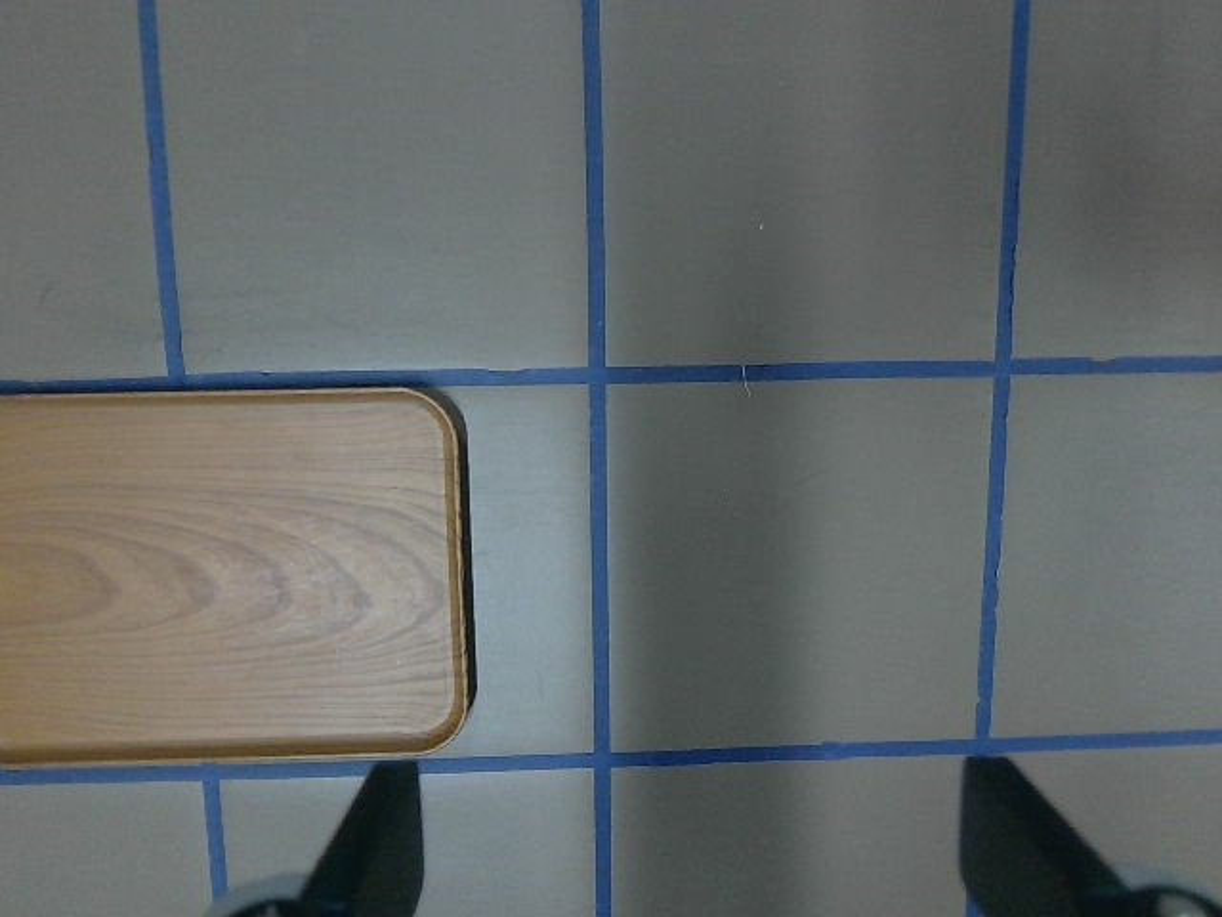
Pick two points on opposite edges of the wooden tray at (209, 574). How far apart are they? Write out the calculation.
True size ≈ 22.5 cm
Edges: (230, 394), (236, 759)
Size in pixels = √((236 − 230)² + (759 − 394)²) = 365 px
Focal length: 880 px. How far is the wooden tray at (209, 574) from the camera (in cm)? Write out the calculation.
Depth = focal length × true size ÷ size in pixels = 880 × 22.5 ÷ 365 = 54.2 cm
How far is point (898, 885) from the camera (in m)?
0.578
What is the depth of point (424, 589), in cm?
53.3
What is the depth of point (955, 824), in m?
0.573
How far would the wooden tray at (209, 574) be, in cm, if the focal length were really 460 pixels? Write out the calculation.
Depth = focal length × true size ÷ size in pixels = 460 × 22.5 ÷ 365 = 28.4 cm
